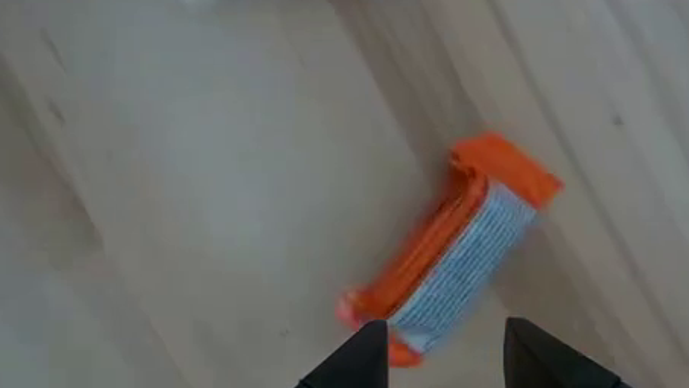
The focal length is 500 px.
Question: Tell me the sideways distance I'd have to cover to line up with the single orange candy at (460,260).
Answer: 0.013 metres to the right

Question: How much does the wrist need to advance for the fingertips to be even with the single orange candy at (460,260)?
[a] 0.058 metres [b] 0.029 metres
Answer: [a] 0.058 metres

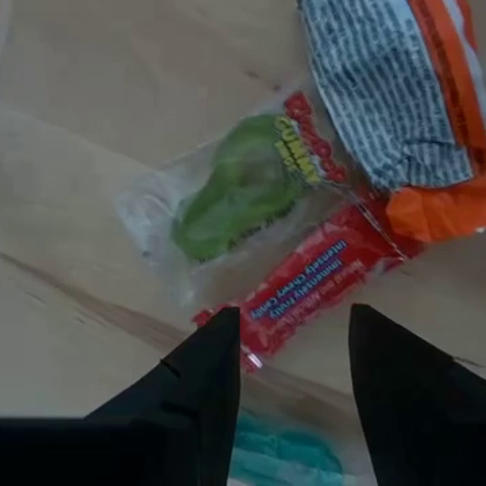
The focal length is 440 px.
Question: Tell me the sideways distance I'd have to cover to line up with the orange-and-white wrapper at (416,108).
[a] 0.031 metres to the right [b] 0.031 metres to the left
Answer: [a] 0.031 metres to the right

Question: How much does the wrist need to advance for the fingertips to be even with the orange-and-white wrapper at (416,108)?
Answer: 0.014 metres

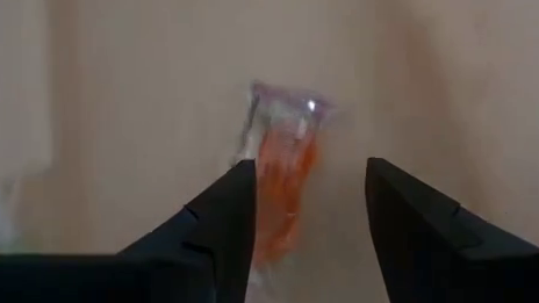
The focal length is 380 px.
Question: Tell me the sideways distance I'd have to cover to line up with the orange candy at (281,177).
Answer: 0.006 metres to the left

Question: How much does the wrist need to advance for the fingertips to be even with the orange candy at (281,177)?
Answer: 0.011 metres

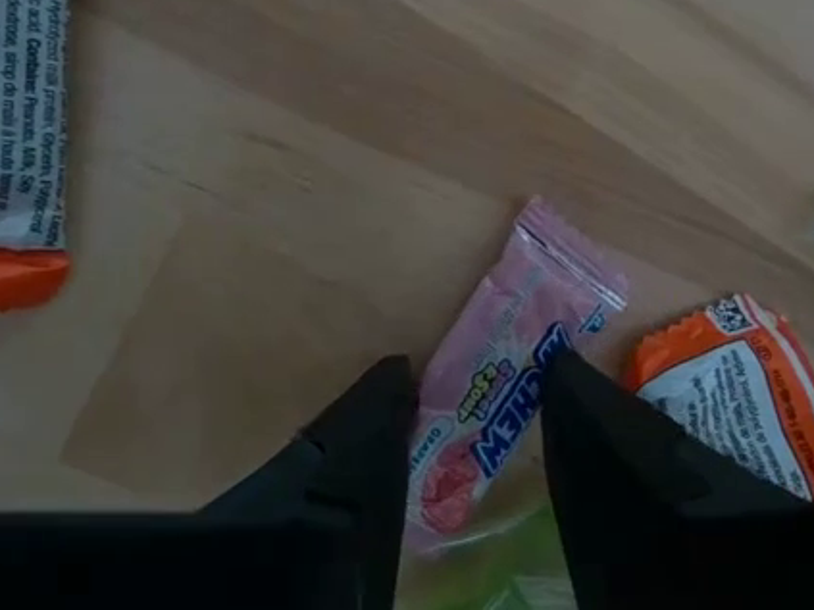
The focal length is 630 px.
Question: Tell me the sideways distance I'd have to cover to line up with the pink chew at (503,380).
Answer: 0.008 metres to the right

